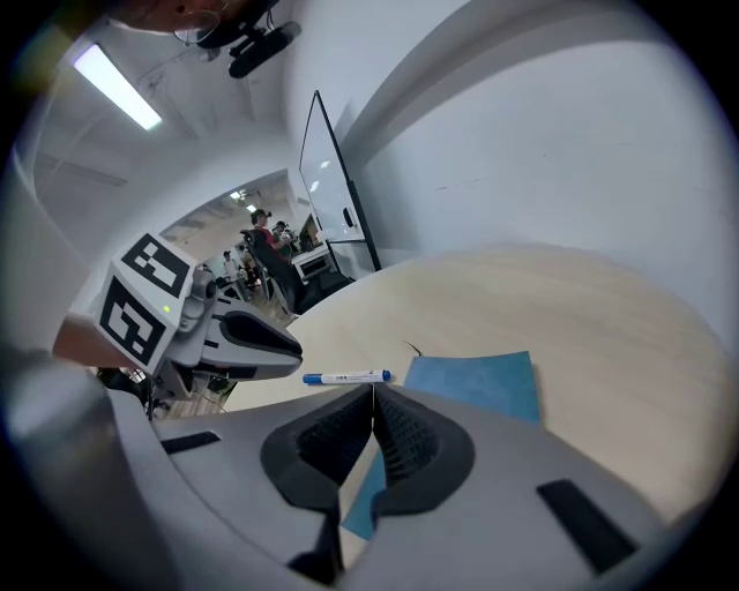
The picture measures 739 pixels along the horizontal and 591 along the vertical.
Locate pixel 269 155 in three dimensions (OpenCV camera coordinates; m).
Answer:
(-1.643, -2.227, 2.073)

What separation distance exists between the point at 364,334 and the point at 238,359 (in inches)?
9.78

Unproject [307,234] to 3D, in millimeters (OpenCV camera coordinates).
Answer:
(-1386, -1282, 3449)

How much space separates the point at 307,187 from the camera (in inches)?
67.57

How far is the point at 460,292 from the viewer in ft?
1.21

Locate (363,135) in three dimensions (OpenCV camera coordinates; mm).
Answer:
(-70, -1115, 959)

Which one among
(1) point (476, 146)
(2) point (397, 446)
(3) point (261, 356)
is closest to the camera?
(2) point (397, 446)

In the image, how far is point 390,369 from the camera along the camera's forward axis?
0.24m

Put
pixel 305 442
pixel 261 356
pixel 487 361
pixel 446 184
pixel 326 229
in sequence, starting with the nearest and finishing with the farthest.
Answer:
pixel 305 442, pixel 261 356, pixel 487 361, pixel 446 184, pixel 326 229

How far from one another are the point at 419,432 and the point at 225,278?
5.95m

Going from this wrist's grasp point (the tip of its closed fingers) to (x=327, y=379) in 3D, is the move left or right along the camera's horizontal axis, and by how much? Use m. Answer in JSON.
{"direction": "left", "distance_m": 0.064}

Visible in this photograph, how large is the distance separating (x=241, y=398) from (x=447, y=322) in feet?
1.41

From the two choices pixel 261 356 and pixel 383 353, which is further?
pixel 383 353

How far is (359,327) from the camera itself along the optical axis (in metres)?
0.38

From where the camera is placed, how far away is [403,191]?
987mm

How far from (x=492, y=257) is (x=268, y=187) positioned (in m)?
5.74

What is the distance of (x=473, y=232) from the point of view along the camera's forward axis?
0.72 meters

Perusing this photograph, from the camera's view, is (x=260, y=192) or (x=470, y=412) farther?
(x=260, y=192)

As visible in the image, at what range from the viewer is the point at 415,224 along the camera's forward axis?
1050 millimetres

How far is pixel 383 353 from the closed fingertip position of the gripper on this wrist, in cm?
18.3

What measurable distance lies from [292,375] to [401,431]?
0.967 feet

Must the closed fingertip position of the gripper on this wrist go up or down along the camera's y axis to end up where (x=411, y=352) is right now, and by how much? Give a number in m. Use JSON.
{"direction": "down", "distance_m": 0.038}

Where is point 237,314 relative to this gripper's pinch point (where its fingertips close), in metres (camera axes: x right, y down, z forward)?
(-0.142, -0.032, 0.056)

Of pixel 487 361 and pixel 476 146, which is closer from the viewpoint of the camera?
pixel 487 361

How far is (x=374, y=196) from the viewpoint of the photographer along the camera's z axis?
1291 millimetres

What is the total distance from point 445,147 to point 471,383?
0.90 metres

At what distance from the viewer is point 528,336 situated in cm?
20.0
